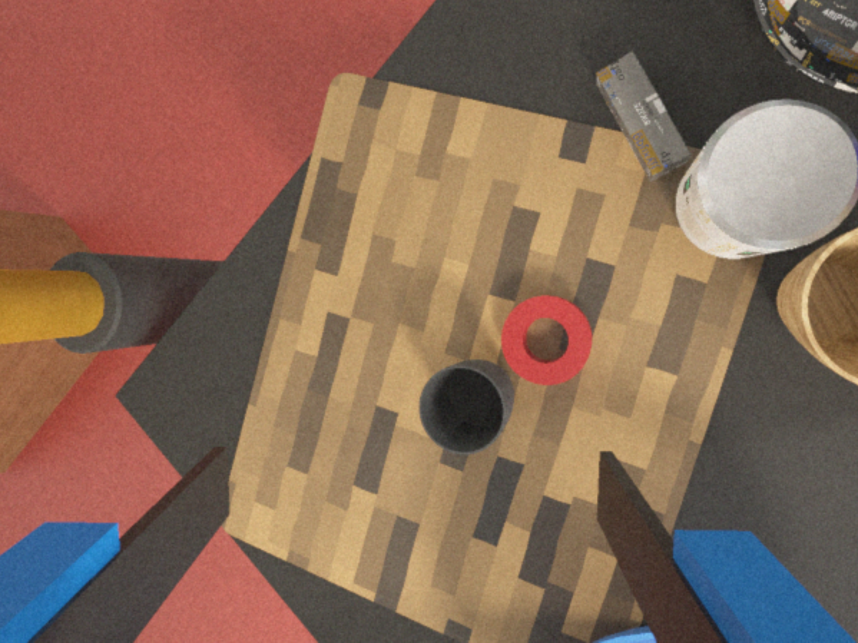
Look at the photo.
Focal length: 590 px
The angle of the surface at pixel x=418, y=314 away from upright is 90 degrees.
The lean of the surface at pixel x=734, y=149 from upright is 90 degrees.
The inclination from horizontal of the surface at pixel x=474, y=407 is 0 degrees.
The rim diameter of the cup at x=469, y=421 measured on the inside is 55mm.
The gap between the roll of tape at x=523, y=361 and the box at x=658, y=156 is 99mm.
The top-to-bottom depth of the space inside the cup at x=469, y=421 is 59mm.
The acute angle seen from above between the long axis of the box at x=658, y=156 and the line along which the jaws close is 62 degrees.
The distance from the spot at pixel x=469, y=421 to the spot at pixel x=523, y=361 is 67mm.
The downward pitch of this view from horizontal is 73 degrees.
